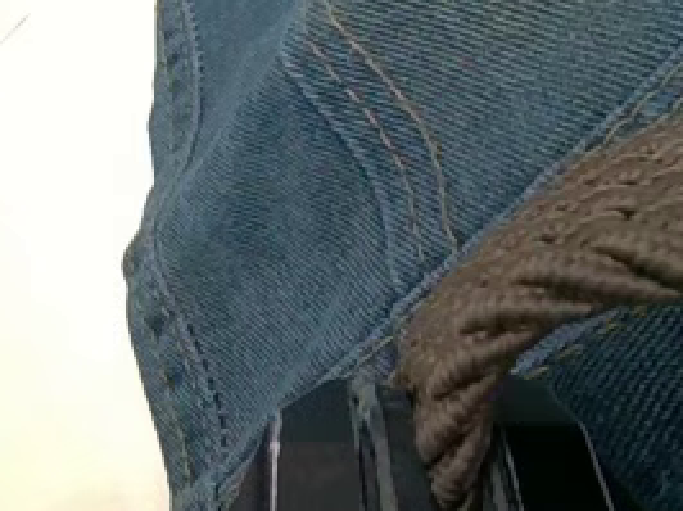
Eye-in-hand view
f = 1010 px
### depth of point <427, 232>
12.9 cm.

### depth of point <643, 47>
11.5 cm.

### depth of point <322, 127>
15.2 cm.

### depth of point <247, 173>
16.5 cm.

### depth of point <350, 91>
15.0 cm.

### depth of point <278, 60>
16.9 cm.

